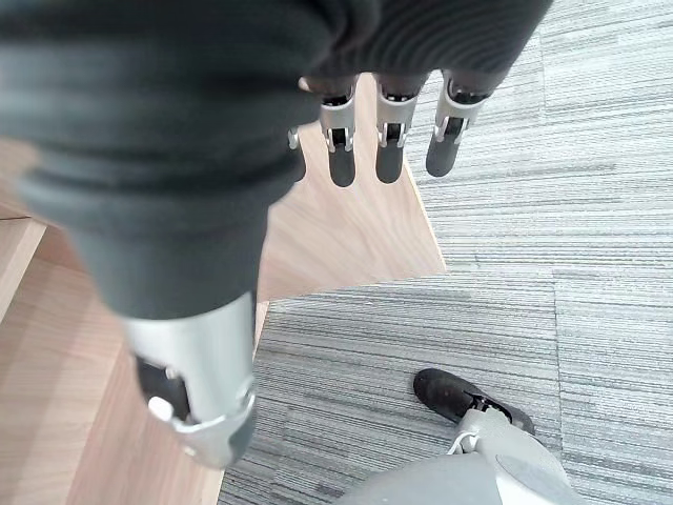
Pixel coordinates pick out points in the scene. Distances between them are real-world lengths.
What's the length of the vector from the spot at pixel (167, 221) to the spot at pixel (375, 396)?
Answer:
Between the spot at pixel (167, 221) and the spot at pixel (375, 396), the distance is 596 mm.
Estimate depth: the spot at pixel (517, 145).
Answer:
The camera sees the spot at pixel (517, 145) at a depth of 599 mm.
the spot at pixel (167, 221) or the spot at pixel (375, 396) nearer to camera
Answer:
When the spot at pixel (167, 221) and the spot at pixel (375, 396) are compared by distance to the camera, the closer is the spot at pixel (167, 221).
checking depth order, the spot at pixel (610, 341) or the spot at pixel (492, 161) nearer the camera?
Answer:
Of the spot at pixel (610, 341) and the spot at pixel (492, 161), the shallower in depth is the spot at pixel (610, 341).
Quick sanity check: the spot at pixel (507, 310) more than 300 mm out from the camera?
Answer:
Yes
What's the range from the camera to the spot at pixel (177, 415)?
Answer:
The spot at pixel (177, 415) appears at a camera distance of 61 mm.
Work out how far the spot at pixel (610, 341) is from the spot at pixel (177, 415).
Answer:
The spot at pixel (177, 415) lies at a distance from the spot at pixel (610, 341) of about 615 mm.
